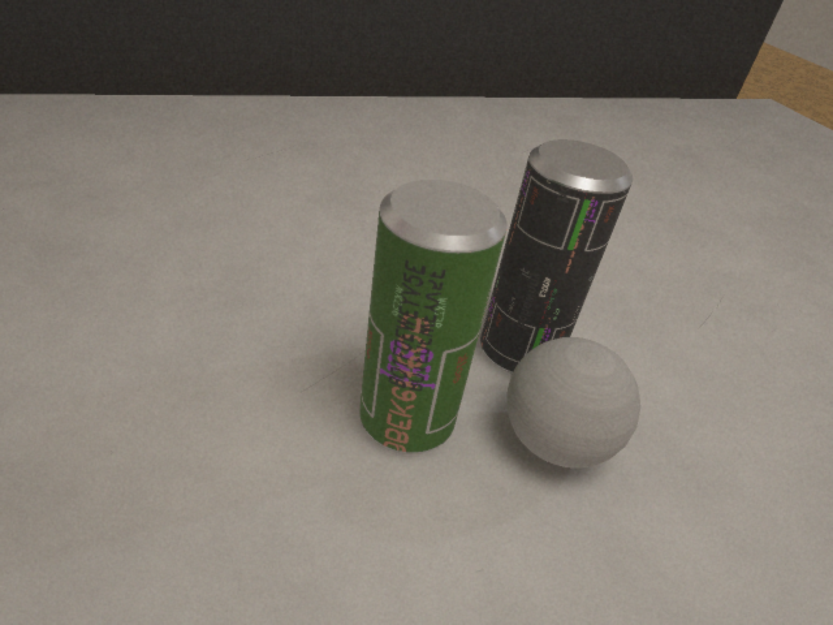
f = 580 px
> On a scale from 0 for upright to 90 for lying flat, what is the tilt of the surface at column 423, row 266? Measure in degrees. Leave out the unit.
0
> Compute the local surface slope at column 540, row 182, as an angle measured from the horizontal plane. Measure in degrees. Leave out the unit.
89
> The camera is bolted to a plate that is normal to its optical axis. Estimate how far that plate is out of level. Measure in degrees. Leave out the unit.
51
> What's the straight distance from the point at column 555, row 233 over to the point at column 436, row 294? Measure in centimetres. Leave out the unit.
9.1
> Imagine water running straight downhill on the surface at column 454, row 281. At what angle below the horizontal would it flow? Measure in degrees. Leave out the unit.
90
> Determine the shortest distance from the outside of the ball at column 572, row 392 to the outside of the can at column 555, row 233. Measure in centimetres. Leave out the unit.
1.3
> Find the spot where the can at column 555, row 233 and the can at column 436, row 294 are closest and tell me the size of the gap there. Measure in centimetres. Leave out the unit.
4.3
